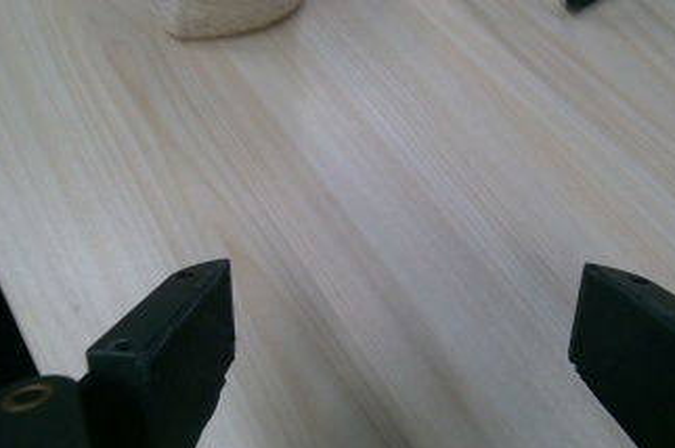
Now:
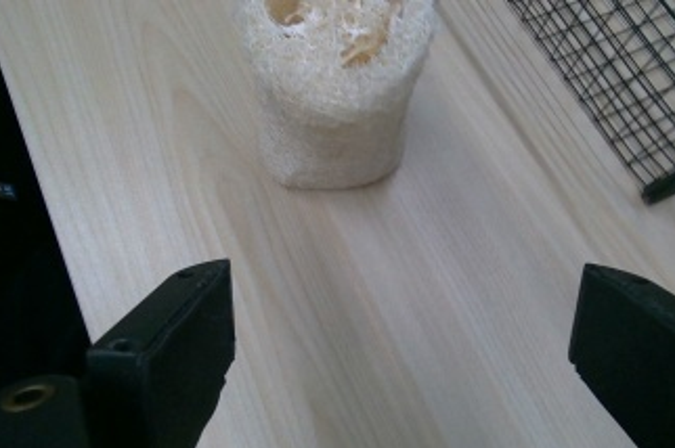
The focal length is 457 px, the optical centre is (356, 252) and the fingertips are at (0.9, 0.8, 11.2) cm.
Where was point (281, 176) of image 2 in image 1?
[172, 27]
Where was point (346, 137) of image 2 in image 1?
out of view
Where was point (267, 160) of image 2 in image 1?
[153, 10]
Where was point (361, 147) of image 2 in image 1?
out of view
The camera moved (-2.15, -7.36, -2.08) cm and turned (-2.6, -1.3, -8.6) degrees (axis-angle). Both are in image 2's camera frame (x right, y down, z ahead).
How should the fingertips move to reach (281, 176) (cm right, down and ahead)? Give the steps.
Match in image 1: (172, 27)
Lens distortion: small
Without the rotation = (172, 27) rotated by (2.6, 1.3, 8.6) degrees = (217, -22)
Disparity in y = -22 - 176 = -198 px
Pixels from centre = -22 - 252 = -274 px
Depth = (focal length * move down - pixels from centre * move ahead) / disparity = (457 * (-7.36) - (-274) * (-2.08)) / (-198) = (-3363.52 - 569.92) / (-198) = -3933.44 / (-198) = 19.9 cm
Right of the camera = (x - centre x) * depth / focal length = (281 - 356) * 19.9 / 457 = -3.3 cm
Down from the camera = (y - centre y) * depth / focal length = (176 - 252) * 19.9 / 457 = -3.3 cm
Offset = (right, down, depth) - fingertips = (-3.3, -3.3, 19.9) - (0.9, 0.8, 11.2) = (-4.2, -4.1, 8.7) cm
If I closed now, would that point be between the fingertips? no
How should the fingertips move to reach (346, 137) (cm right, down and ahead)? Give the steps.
Match in image 1: out of view, so can't triangulate
Estimated depth: about 15.7 cm
Right of the camera = (x - centre x) * depth / focal length = (346 - 356) * 15.7 / 457 = -0.3 cm
Down from the camera = (y - centre y) * depth / focal length = (137 - 252) * 15.7 / 457 = -4.0 cm
Offset = (right, down, depth) - fingertips = (-0.3, -4.0, 15.7) - (0.9, 0.8, 11.2) = (-1.2, -4.8, 4.5) cm
If I closed now, would that point be between the fingertips? no
